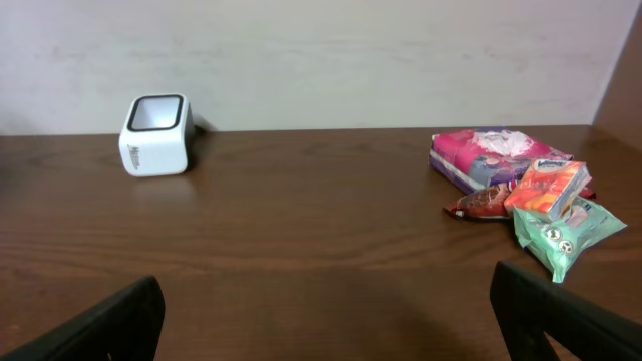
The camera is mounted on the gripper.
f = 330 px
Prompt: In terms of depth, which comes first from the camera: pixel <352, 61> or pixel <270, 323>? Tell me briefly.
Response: It looks like pixel <270, 323> is nearer.

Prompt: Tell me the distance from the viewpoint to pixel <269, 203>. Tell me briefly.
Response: Its depth is about 41.9 centimetres.

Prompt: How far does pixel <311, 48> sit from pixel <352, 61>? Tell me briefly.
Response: The distance is about 7.4 centimetres.

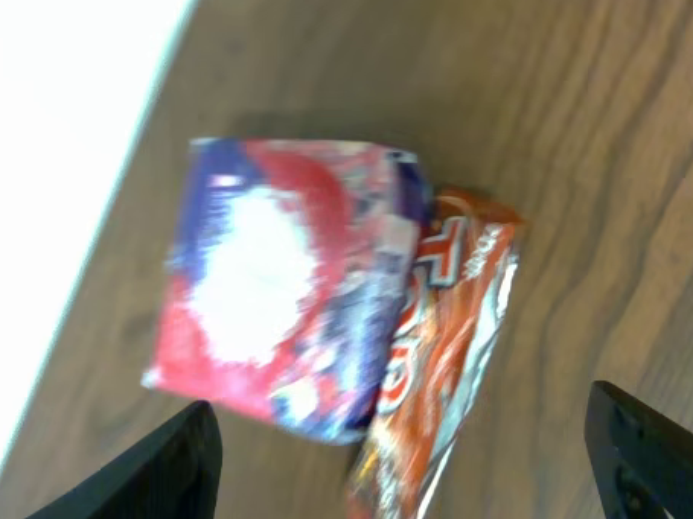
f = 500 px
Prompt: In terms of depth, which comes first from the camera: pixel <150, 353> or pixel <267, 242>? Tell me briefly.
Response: It looks like pixel <267, 242> is nearer.

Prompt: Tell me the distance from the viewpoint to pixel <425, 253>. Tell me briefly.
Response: Its depth is about 20.3 centimetres.

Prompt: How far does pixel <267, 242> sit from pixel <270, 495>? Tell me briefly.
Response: The distance is about 15.1 centimetres.

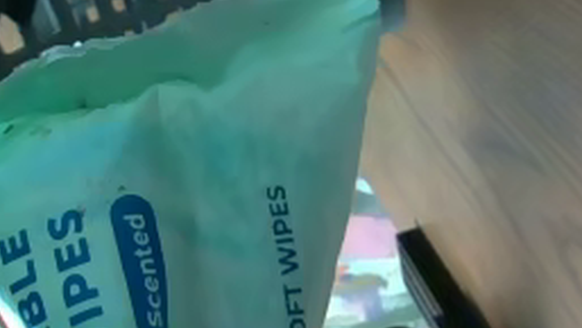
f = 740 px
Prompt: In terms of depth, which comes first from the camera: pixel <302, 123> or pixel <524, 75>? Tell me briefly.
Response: It looks like pixel <302, 123> is nearer.

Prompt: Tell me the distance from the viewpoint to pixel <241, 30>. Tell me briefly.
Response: Its depth is about 8.5 centimetres.

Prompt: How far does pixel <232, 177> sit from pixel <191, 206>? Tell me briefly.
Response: The distance is about 0.5 centimetres.

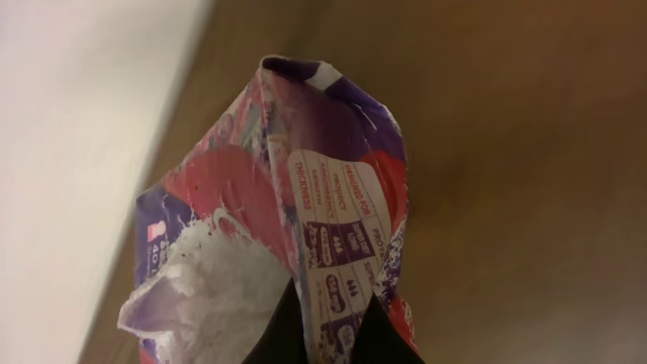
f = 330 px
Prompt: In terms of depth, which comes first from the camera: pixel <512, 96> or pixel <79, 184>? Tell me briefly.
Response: It looks like pixel <512, 96> is nearer.

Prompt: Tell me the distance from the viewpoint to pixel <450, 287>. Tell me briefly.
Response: Its depth is about 17.0 centimetres.

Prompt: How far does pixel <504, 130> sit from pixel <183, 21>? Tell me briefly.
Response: The distance is about 24.0 centimetres.

